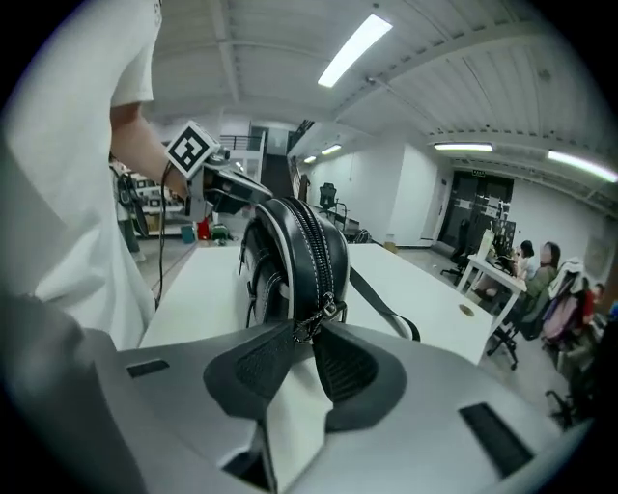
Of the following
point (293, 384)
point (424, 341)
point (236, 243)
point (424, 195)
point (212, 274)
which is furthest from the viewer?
point (424, 195)

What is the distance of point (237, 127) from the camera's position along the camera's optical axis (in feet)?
16.732

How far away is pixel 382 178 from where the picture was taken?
115.39 inches

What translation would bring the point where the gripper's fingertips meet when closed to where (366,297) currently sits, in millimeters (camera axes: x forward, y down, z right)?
(207, 55, 140)

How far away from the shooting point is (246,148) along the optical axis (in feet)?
20.171

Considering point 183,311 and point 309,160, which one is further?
point 309,160

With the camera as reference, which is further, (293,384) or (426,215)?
(426,215)

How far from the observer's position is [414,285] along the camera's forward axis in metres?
0.401

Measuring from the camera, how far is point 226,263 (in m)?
0.388

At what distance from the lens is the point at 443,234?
3.580m

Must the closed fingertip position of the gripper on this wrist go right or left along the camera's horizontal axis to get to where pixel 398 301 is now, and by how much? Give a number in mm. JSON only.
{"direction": "right", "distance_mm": 235}

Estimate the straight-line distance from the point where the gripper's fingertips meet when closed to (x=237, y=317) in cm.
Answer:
18.5

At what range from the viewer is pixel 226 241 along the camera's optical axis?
7.836 ft

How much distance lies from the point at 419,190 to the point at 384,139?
1.452 metres

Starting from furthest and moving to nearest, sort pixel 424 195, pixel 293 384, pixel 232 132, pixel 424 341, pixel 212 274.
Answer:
pixel 232 132
pixel 424 195
pixel 212 274
pixel 424 341
pixel 293 384

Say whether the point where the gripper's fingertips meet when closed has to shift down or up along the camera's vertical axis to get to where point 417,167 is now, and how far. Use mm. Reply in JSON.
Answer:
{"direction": "up", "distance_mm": 1914}

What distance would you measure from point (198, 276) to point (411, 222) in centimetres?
398.5

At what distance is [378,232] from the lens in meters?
3.177

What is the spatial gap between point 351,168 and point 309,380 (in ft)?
15.855

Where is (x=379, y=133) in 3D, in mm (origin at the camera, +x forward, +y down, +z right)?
(2789, -2875, 1722)

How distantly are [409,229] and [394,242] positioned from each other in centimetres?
58.2

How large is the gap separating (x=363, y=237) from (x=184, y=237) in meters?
3.437

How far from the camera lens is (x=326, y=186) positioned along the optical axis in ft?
13.258

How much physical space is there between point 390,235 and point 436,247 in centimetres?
212.2

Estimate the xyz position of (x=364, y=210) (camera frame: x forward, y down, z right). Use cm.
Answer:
(358.1, -104.0, 145.4)

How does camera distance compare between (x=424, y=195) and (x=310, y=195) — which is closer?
(x=424, y=195)

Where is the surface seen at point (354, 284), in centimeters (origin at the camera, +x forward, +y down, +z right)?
(35.7, 8.6, 11.8)
